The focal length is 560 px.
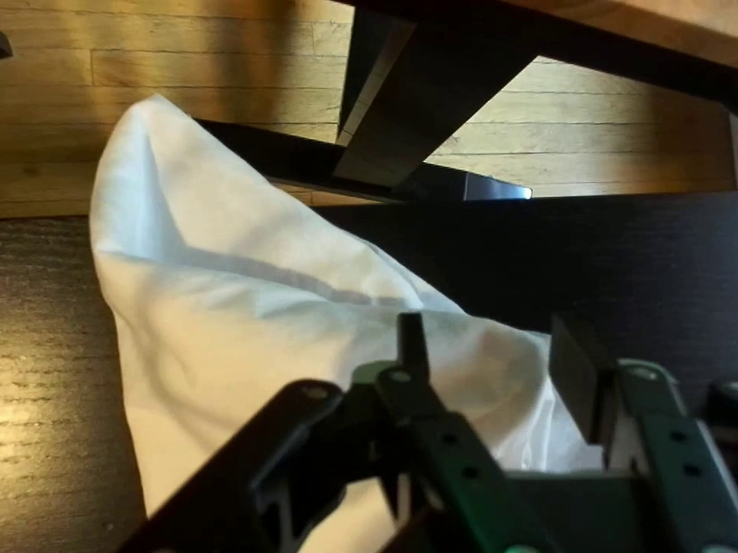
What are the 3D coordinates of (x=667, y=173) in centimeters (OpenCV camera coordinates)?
(66.6, -23.1, 123.6)

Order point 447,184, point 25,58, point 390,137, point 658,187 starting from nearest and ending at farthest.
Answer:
point 390,137
point 447,184
point 25,58
point 658,187

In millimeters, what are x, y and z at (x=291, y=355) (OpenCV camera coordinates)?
(-27, 28, 197)

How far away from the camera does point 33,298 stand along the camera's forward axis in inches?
9.65

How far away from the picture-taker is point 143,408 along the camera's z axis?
227mm

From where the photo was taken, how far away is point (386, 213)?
277 millimetres

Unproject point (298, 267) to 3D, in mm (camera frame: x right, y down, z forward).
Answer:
(-30, -4, 239)

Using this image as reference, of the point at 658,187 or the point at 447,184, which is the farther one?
the point at 658,187

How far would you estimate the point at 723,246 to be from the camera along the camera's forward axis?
31.2 centimetres

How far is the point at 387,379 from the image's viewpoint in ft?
0.411

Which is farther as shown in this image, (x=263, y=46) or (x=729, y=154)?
(x=729, y=154)

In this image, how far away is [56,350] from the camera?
0.803 ft

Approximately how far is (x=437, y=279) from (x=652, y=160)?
115.1cm

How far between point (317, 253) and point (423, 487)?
0.159 meters

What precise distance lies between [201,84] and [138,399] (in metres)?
0.911

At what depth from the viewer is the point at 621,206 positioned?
0.302 metres

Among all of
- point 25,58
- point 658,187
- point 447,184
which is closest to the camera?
point 447,184

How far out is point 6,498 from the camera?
0.236 m

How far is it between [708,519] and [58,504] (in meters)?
0.249

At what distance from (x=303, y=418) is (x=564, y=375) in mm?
81

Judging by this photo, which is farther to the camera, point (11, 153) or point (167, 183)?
point (11, 153)

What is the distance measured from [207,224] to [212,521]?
0.169 m

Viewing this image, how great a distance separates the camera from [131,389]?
0.751 feet
